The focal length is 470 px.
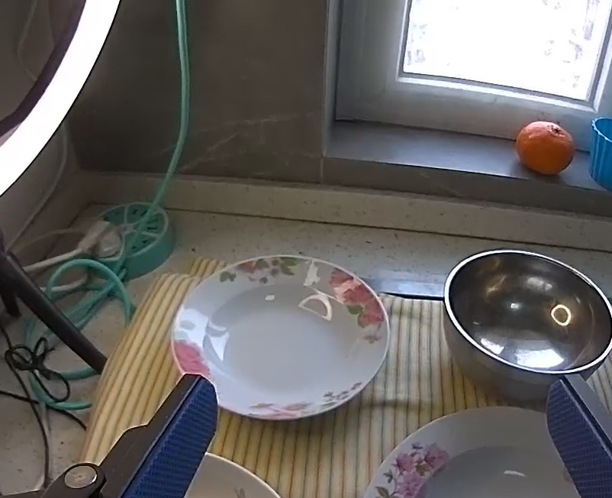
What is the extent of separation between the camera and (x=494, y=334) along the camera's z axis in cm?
36.4

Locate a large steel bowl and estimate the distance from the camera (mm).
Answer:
[527, 323], 362 mm

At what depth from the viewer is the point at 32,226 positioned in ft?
1.693

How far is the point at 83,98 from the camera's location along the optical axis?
54.8cm

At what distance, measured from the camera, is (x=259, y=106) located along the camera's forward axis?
52.1cm

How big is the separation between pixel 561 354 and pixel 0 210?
59.3 cm

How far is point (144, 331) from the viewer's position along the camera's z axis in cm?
40.6

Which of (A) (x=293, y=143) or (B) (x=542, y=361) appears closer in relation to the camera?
(B) (x=542, y=361)

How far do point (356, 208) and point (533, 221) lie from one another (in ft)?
0.732

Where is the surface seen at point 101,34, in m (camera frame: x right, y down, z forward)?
(-0.163, -0.160, 0.309)

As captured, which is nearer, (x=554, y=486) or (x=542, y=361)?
(x=554, y=486)

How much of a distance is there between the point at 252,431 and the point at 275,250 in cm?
25.5

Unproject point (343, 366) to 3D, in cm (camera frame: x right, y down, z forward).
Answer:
(2.8, 9.4, 36.8)

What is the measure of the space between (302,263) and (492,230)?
26.4cm

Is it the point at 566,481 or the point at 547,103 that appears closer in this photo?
the point at 566,481

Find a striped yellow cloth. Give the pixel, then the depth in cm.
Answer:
(361,431), 33.1 cm

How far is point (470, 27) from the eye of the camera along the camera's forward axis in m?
0.553

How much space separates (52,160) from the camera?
1.792 feet

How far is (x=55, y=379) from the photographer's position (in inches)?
15.18
